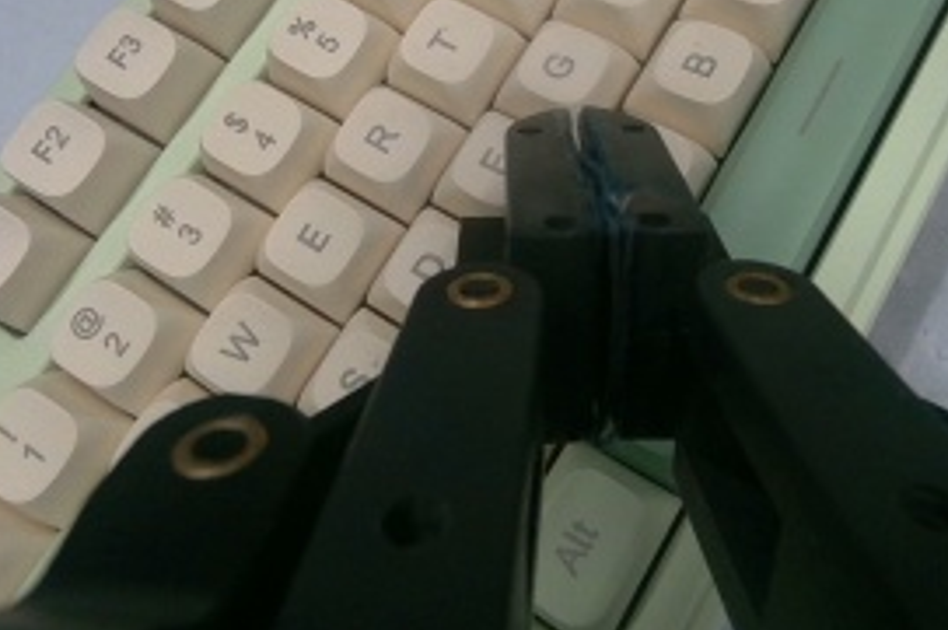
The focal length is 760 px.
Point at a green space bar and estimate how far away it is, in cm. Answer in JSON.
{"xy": [785, 180], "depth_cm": 10.9}
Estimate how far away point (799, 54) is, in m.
0.117
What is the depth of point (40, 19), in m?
0.185
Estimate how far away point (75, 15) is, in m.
0.184
